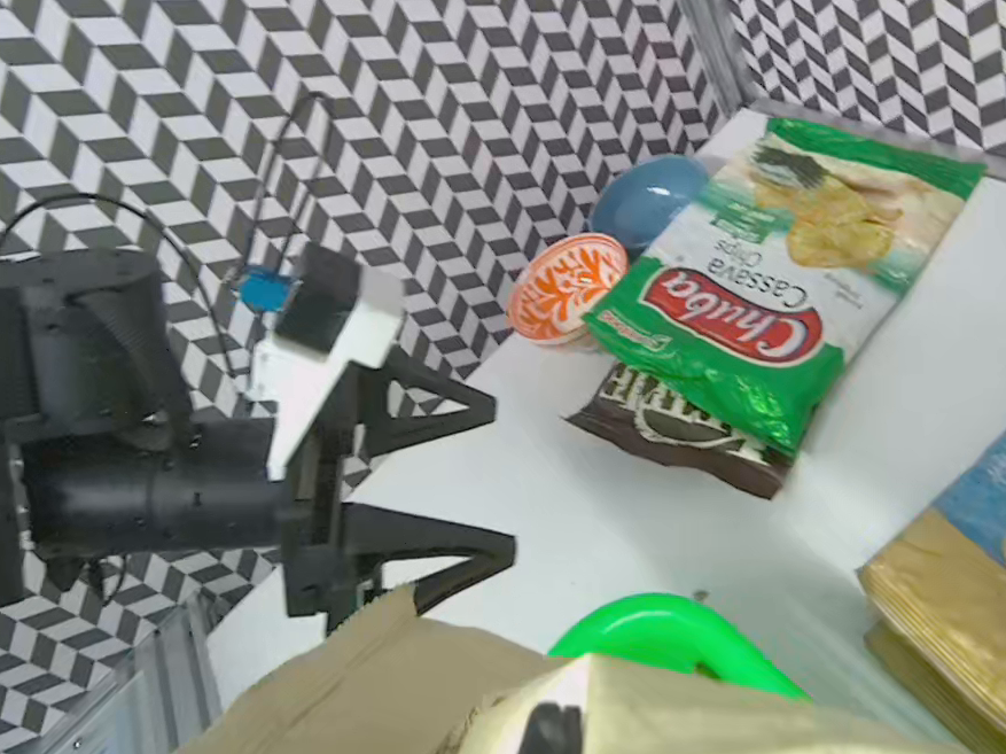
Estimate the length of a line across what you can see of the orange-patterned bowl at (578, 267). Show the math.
Real span ≈ 10.5 cm
Edges: (530, 337), (600, 234)
Span in the image = √((600 − 530)² + (337 − 234)²) = 125 px
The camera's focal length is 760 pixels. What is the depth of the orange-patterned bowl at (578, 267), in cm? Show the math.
Distance from the camera = focal length × real span / span in the image = 760 × 10.5 / 125 = 63.8 cm
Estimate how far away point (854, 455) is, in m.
0.498
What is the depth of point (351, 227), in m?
0.675
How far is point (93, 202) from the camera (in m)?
0.563
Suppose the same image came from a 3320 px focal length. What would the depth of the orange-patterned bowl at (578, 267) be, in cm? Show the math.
Distance from the camera = focal length × real span / span in the image = 3320 × 10.5 / 125 = 278.9 cm
